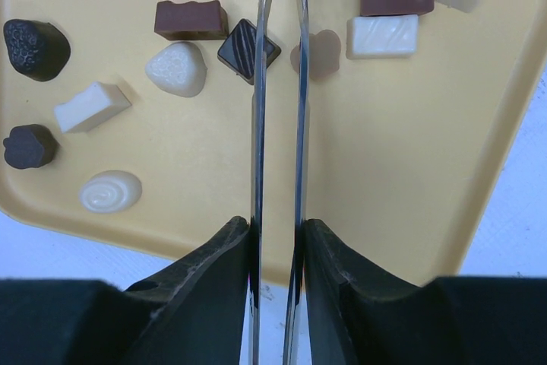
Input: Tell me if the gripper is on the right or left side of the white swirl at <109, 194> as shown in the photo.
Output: right
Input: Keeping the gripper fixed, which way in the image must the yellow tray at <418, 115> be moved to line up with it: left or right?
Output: left
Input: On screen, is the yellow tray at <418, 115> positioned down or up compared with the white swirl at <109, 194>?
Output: up
